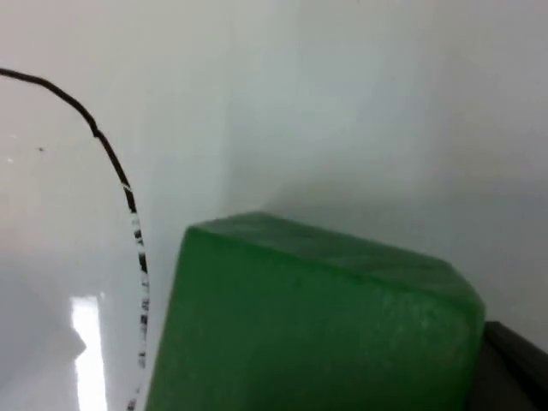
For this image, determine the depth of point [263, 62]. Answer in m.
0.134 metres
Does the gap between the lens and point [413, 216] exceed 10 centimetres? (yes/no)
Yes
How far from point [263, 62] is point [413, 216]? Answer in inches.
2.1 inches
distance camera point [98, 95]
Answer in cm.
14.4 centimetres
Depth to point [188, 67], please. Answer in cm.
13.8 centimetres
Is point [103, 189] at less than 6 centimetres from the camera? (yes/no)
No
